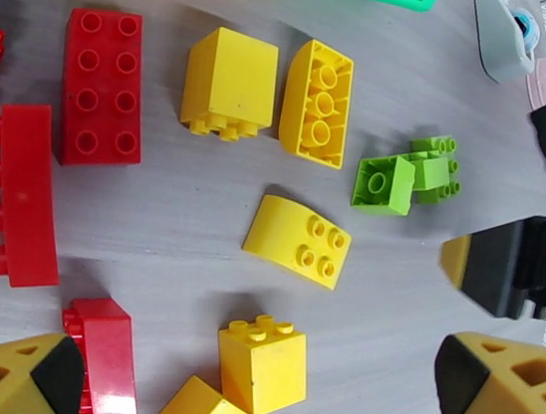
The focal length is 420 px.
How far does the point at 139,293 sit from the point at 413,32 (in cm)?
28.7

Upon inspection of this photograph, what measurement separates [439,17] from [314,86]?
211 mm

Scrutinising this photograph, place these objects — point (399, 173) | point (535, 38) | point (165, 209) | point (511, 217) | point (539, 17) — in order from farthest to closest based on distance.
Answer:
point (539, 17) > point (511, 217) > point (535, 38) > point (399, 173) > point (165, 209)

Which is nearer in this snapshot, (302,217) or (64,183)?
(64,183)

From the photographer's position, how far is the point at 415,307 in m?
0.311

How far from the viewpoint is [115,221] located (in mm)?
175

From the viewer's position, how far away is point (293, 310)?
236mm

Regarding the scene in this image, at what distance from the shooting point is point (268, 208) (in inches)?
8.46

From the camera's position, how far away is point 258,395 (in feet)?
0.601

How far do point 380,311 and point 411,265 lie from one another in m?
0.047

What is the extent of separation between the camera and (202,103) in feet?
0.569

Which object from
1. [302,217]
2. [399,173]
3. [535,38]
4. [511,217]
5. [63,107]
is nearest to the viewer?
[63,107]

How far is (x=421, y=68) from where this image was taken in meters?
0.316

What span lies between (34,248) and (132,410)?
0.076 m

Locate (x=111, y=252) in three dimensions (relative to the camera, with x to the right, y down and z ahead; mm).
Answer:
(-70, 21, 174)

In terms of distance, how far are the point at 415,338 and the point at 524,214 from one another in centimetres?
27.6

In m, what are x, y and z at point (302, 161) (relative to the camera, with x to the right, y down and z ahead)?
(0.017, -0.026, 0.239)

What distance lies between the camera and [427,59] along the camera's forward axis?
323 millimetres

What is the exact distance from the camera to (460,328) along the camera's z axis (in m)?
0.361

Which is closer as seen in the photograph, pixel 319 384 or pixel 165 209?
pixel 165 209

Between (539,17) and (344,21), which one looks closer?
(344,21)

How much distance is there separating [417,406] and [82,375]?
0.321 meters

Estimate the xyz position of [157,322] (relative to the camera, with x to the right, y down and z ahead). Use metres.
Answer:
(-0.053, 0.055, 0.187)
